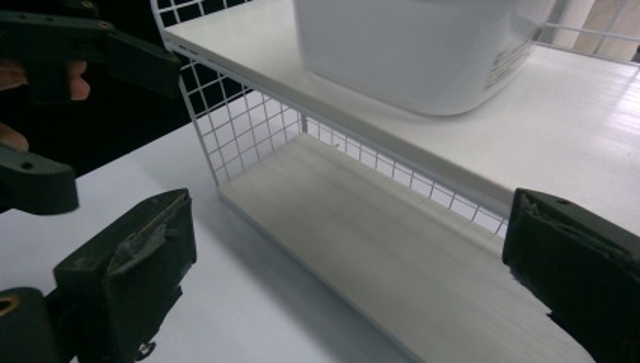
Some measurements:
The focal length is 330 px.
> Which sits further from the lens, the surface at <520, 47> or the surface at <310, 47>?
surface at <310, 47>
> When you look at this photo, can you tell me which of the two, the surface at <489, 328> or the surface at <287, 97>, is positioned farther away from the camera that took it?
surface at <489, 328>
> What's the camera's distance to the surface at <394, 43>? Measure in inches.
5.8
> Looking from the camera, how much further away is the surface at <207, 312> than the surface at <130, 65>? Measure in inches.
4.9
> Measure the straight-line distance from the surface at <489, 328> to the surface at <310, 47>. Measure in inches.
10.1
> The surface at <287, 97> is how far from the surface at <207, 312>? Measure in inches.
8.7
